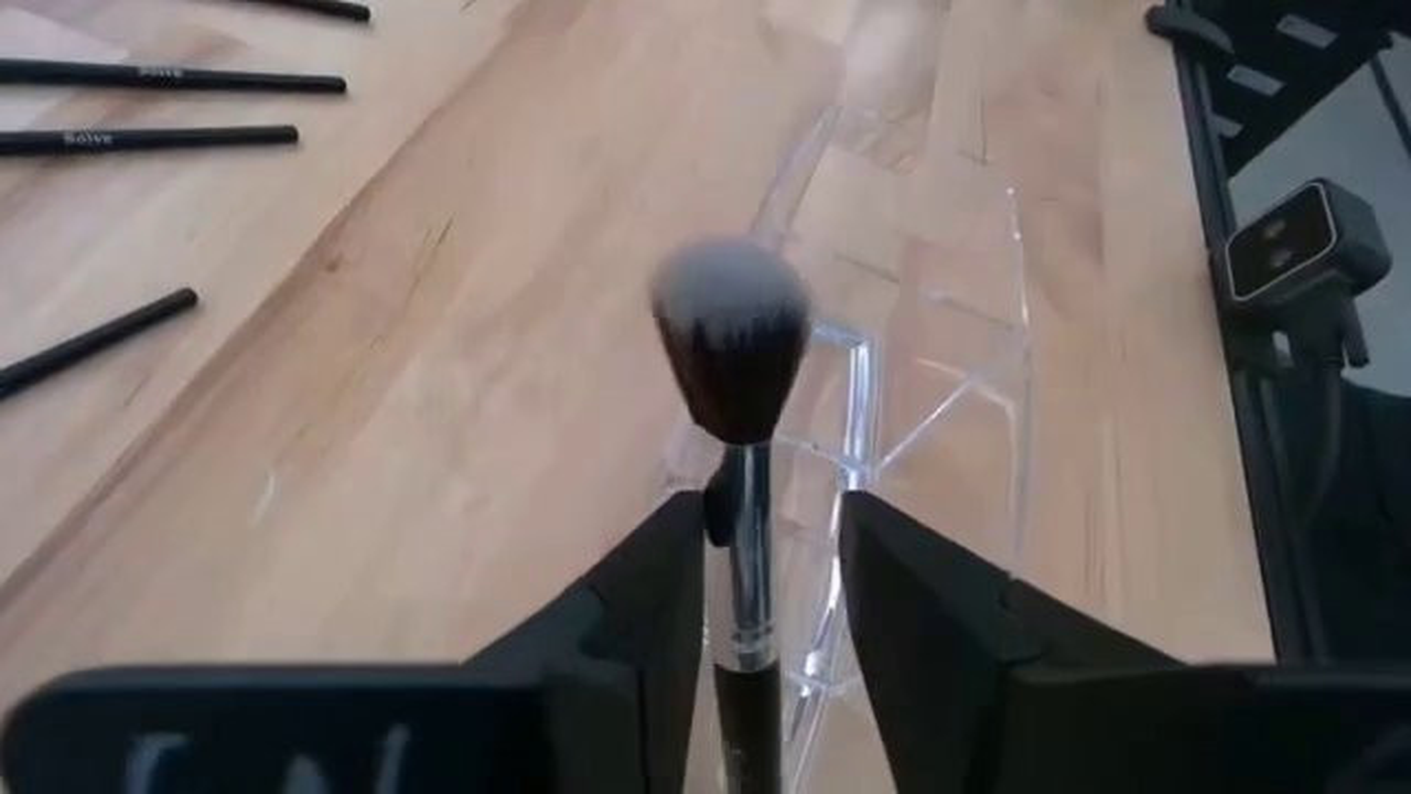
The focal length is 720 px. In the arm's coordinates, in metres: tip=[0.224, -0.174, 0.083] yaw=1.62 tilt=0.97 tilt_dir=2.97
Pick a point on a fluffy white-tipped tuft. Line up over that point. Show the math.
Fluffy white-tipped tuft: at (733, 331)
Where the gripper would land: (641, 670)
Gap right in the image ≈ -0.017 m (measured in the arm's xy plane; from this camera angle, the point appears right of the landing spot)
Gap up in the image ≈ 0.012 m
Image right, in the arm's axes = (cos(yaw), sin(yaw)) = (cos(1.62), sin(1.62)) = (-0.049, 0.999)
Image up, in the arm's axes = (-sin(yaw), cos(yaw)) = (-0.999, -0.049)
Move = gap right * image right + gap up * image up = -0.017 * (-0.049, 0.999) + 0.012 * (-0.999, -0.049) = (-0.011, -0.018) m
Target = tip + move = (0.224, -0.174) + (-0.011, -0.018) = (0.213, -0.192) m
Distance to move = sqrt((-0.011)^2 + (-0.018)^2) = 0.021 m
Lined up to begin with (within 0.02 m)? 0.021 >= 0.02, so no
